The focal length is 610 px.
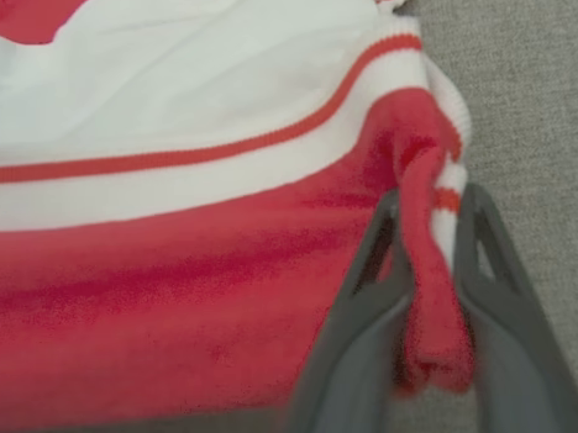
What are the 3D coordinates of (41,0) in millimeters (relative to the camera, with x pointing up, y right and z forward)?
(85, -95, 252)

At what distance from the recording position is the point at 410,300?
3.11 inches

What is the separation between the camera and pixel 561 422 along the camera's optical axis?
0.060 m

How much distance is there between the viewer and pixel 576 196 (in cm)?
13.8

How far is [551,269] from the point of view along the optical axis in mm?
132

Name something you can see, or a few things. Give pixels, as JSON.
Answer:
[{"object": "red cloth", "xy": [431, 328]}]

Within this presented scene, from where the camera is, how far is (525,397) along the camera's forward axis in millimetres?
63

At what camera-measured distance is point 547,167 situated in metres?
0.145

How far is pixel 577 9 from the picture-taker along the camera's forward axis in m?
0.169

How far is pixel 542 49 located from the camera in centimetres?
16.5
